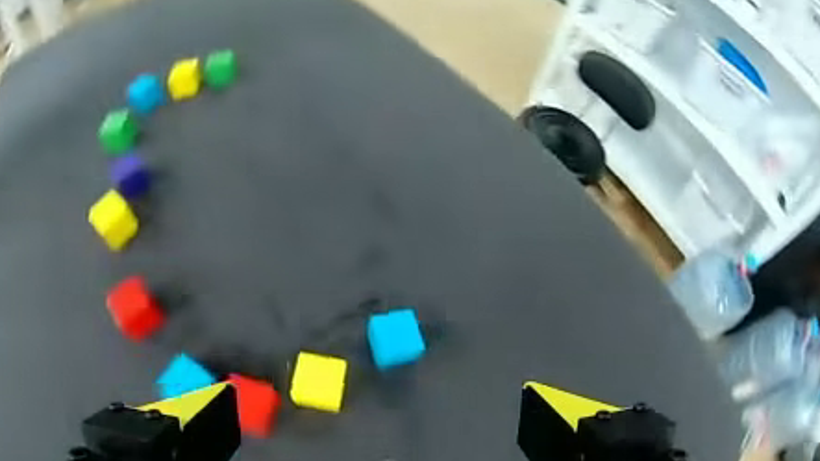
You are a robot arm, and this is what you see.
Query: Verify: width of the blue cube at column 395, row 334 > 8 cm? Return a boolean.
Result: False
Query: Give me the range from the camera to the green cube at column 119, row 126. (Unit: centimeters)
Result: 31.9
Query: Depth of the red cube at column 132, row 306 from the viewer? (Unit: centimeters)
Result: 23.2
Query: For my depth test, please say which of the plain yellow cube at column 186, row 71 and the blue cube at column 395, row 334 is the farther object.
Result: plain yellow cube
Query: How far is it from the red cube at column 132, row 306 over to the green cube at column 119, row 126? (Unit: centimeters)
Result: 21.5
